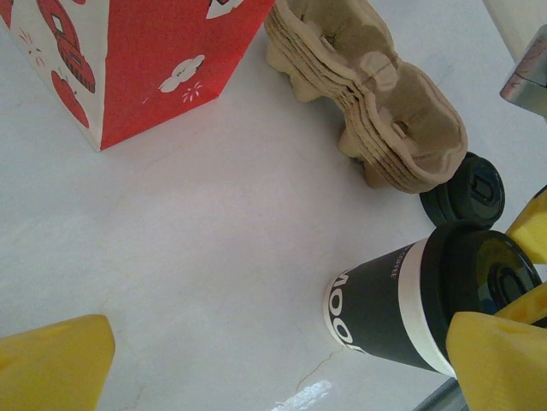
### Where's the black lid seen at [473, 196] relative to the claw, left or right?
right

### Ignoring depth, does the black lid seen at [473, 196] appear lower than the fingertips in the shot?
no

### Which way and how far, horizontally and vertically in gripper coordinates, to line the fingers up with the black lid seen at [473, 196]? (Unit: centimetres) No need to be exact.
20 to the right, 7 down

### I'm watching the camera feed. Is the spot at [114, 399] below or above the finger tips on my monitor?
below

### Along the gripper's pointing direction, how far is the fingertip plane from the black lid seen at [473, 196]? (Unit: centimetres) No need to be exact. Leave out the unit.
24

